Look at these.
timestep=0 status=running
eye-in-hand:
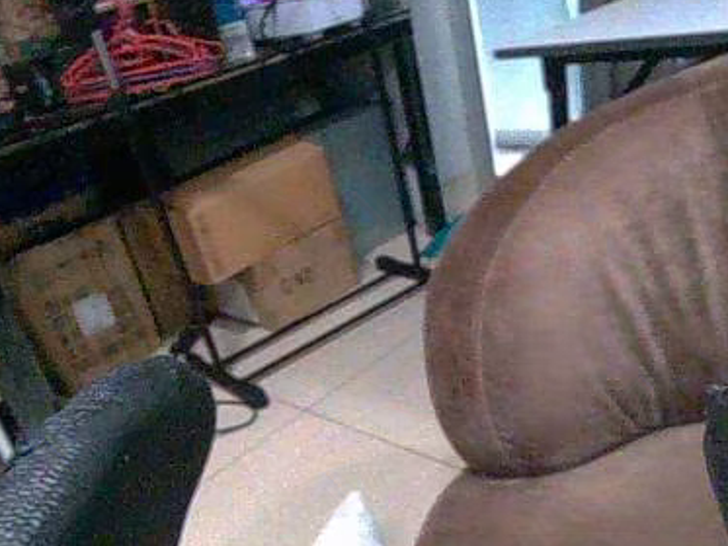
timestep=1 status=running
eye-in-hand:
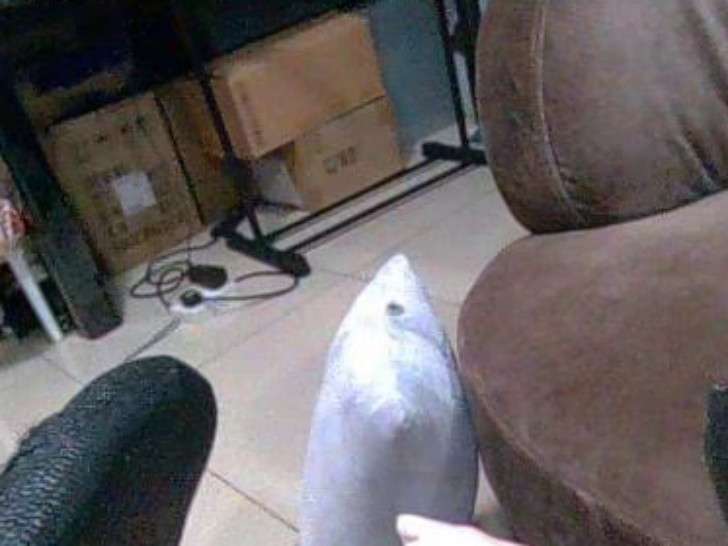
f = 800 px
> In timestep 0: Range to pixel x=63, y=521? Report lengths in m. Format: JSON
{"estimate_m": 0.064}
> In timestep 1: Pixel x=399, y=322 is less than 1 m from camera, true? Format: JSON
{"estimate": true}
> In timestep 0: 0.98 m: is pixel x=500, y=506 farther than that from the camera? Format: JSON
{"estimate": false}
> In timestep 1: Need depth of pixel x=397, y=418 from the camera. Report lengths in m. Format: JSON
{"estimate_m": 0.596}
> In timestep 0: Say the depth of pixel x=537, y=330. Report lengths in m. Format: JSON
{"estimate_m": 0.776}
